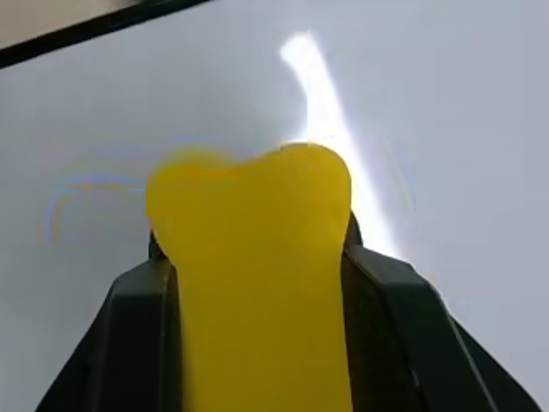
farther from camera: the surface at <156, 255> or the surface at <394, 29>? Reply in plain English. The more distant is the surface at <394, 29>.
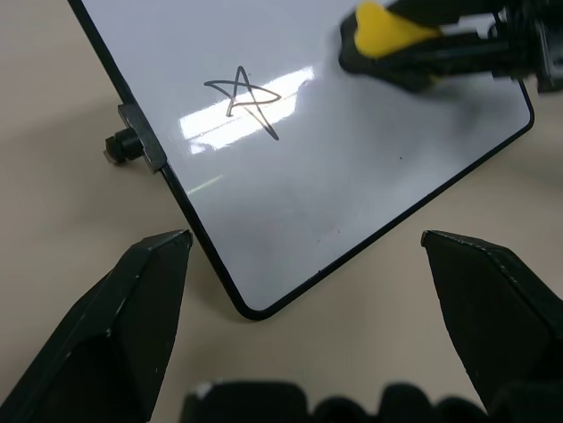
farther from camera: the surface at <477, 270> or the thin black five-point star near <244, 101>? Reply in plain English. The more distant is the thin black five-point star near <244, 101>.
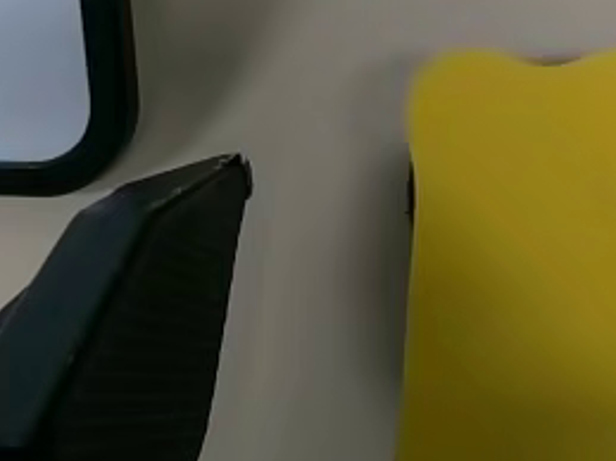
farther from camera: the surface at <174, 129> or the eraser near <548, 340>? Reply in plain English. The more distant is the surface at <174, 129>.
